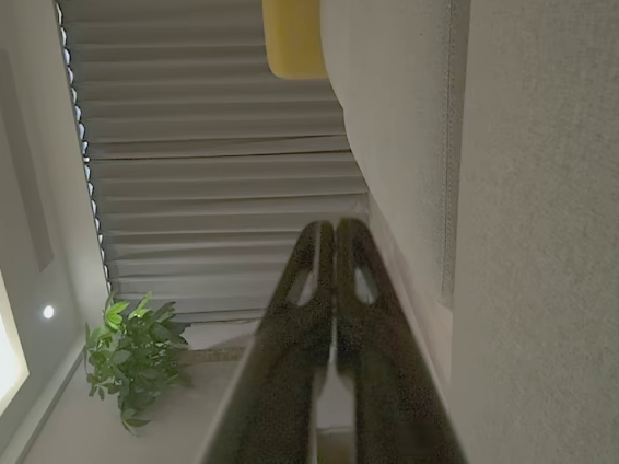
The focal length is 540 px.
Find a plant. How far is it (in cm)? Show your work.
Position in the image: (137, 345)
Opposite edges: (88, 367), (180, 360)
Size in the image = √((180 - 88)² + (367 - 360)²) = 92 px
True size ≈ 55.6 cm
Depth = focal length × true size / size in the image = 540 × 55.6 / 92 = 326.3 cm
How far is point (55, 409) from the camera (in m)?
3.411
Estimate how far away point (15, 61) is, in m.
3.427
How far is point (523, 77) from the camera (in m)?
0.259
